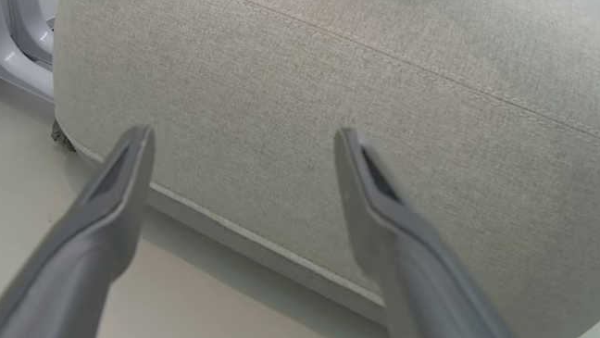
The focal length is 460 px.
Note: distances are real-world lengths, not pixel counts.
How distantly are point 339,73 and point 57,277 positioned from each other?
295 millimetres

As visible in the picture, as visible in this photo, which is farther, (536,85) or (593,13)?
(593,13)

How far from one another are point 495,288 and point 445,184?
10.1cm

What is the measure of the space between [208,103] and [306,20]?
103 millimetres

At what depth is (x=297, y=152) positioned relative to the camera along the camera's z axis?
365 millimetres

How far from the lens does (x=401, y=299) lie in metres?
0.08

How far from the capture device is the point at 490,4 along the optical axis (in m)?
0.38

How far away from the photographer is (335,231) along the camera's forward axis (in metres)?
0.40

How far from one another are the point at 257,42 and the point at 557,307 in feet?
1.01

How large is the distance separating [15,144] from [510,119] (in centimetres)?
59.0

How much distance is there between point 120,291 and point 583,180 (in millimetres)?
438

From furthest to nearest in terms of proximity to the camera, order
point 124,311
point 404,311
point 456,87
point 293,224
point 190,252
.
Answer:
1. point 190,252
2. point 124,311
3. point 293,224
4. point 456,87
5. point 404,311

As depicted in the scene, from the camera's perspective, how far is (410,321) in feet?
0.24

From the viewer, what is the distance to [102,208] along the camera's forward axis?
7.4cm

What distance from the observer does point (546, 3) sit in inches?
15.96

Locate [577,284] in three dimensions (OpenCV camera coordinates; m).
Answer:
(0.203, 0.084, 0.372)

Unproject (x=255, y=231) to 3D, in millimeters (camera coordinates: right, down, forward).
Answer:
(-43, 60, 443)

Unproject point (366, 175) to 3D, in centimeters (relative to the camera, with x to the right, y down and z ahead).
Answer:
(1.3, 0.1, 9.4)

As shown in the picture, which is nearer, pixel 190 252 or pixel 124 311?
pixel 124 311

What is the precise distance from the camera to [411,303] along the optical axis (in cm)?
7.6

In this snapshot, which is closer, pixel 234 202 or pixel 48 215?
pixel 234 202

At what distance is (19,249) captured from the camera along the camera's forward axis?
1.588ft

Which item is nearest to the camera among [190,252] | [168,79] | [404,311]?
[404,311]
